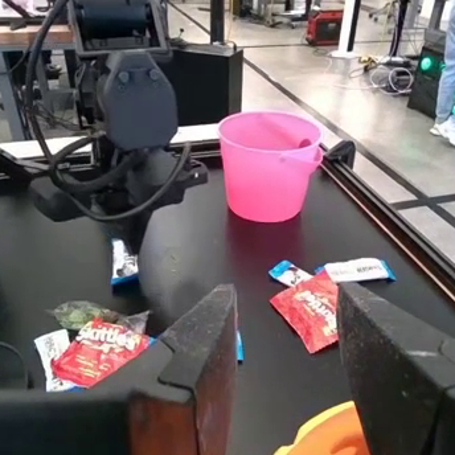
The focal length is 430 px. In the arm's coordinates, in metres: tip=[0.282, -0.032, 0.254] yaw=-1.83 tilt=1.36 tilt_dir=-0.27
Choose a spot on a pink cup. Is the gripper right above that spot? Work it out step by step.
Pink cup: pixel (269, 162)
Where the gripper would land: below the image
Offset right in the image ≈ 0.023 m
Offset up in the image ≈ 0.423 m
Image right, in the arm's axes = (cos(yaw), sin(yaw)) = (cos(-1.83), sin(-1.83)) = (-0.256, -0.967)
Image up, in the arm's axes = (-sin(yaw), cos(yaw)) = (0.967, -0.256)
Move = offset right × image right + offset up × image up = 0.023 × (-0.256, -0.967) + 0.423 × (0.967, -0.256) = (0.403, -0.131) m
New position = tip + move = (0.282, -0.032) + (0.403, -0.131) = (0.685, -0.163) m
Length of the move = √(0.403² + (-0.131)²) = 0.424 m
Lined up (within 0.02 m)? 0.424 ≥ 0.02, so no
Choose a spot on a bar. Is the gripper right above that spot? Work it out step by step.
Bar: pixel (124, 262)
Where the gripper would land: below the image
Offset right in the image ≈ -0.148 m
Offset up in the image ≈ 0.330 m
Image right, in the arm's axes = (cos(yaw), sin(yaw)) = (cos(-1.83), sin(-1.83)) = (-0.256, -0.967)
Image up, in the arm's axes = (-sin(yaw), cos(yaw)) = (0.967, -0.256)
Move = offset right × image right + offset up × image up = -0.148 × (-0.256, -0.967) + 0.330 × (0.967, -0.256) = (0.357, 0.059) m
New position = tip + move = (0.282, -0.032) + (0.357, 0.059) = (0.639, 0.027) m
Length of the move = √(0.357² + 0.059²) = 0.362 m
Lined up (within 0.02 m)? 0.362 ≥ 0.02, so no
